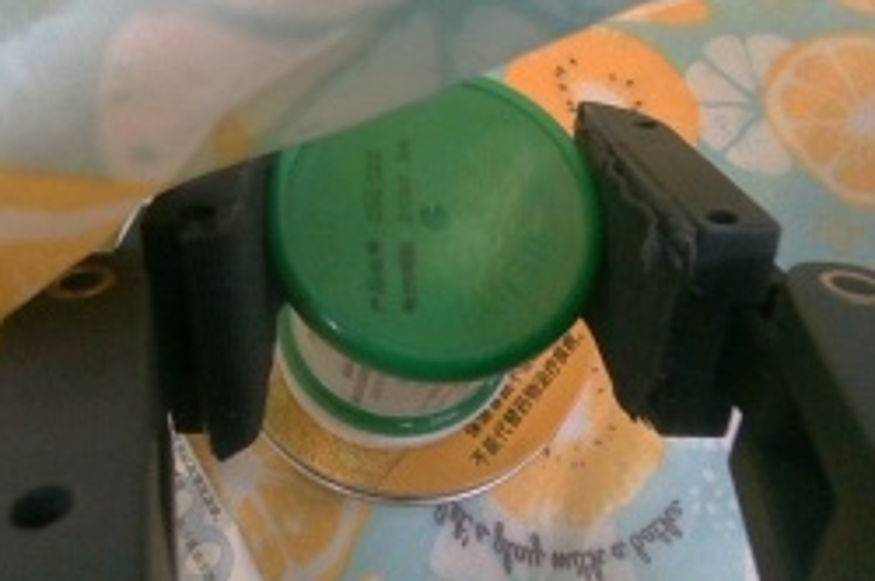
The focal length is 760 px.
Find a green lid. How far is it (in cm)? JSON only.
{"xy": [432, 218], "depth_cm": 8.1}
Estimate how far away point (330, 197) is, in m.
0.081
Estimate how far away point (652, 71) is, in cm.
19.2
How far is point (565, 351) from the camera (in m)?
0.138
